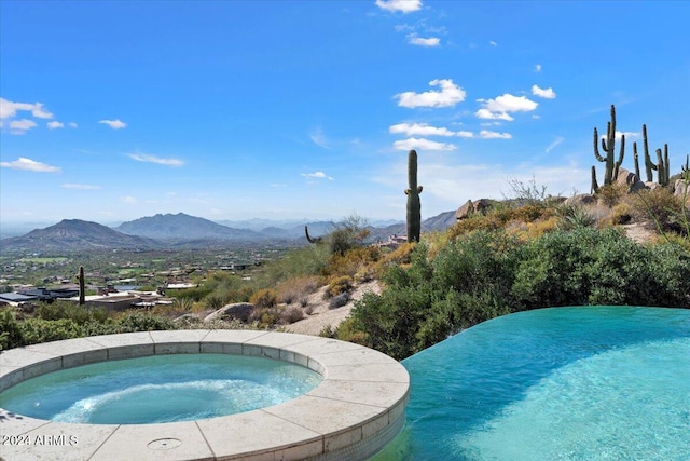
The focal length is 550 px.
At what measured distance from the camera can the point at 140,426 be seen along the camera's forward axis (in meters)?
3.93

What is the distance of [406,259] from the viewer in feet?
52.5

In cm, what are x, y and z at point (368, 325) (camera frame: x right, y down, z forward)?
(38, 156, 910)

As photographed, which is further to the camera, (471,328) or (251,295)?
(251,295)

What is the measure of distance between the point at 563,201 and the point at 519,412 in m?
16.0

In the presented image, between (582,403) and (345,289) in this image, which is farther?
(345,289)

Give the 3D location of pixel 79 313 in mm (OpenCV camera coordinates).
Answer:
(-5391, 1684, 11203)

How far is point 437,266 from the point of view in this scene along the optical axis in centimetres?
1016

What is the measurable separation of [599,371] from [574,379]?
0.40 metres

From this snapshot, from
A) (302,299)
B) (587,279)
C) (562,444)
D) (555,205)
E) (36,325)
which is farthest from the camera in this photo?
(555,205)

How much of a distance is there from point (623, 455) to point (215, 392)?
3641 millimetres

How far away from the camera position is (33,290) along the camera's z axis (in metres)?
21.6

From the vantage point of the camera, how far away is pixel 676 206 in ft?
48.4

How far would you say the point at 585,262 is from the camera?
33.5 feet

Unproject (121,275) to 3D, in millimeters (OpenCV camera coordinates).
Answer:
(-15128, 3062, 37344)

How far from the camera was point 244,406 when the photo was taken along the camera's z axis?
5.01 m

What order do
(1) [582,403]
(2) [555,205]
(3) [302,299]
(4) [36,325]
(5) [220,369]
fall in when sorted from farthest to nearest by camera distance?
(2) [555,205] → (3) [302,299] → (4) [36,325] → (5) [220,369] → (1) [582,403]

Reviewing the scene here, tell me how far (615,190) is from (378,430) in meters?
16.7

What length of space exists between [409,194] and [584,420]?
45.7 feet

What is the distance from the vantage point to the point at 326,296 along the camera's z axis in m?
14.9

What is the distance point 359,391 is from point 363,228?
1647cm

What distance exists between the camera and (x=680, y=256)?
10.7 meters

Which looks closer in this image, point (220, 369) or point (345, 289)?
point (220, 369)
